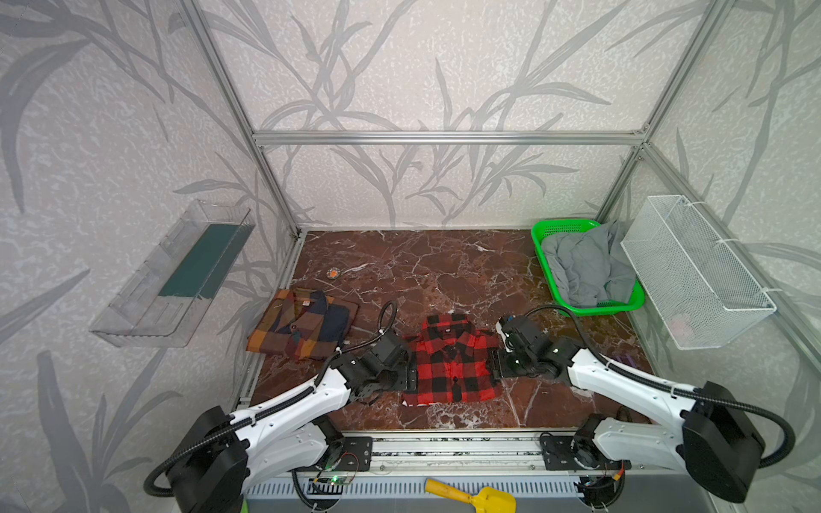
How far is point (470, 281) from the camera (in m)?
1.10
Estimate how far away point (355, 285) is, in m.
1.08
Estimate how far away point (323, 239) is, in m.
1.23
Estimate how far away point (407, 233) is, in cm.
124.5
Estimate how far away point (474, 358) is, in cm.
87.1
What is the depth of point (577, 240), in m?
1.13
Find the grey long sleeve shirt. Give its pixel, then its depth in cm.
(592, 266), 109.7 cm
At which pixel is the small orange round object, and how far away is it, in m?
(332, 273), 1.102 m
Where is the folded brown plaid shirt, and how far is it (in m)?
(294, 305), 0.969 m
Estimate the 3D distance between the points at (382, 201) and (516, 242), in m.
0.54
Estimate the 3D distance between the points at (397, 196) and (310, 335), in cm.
56.9
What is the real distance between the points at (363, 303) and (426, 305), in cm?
20.8
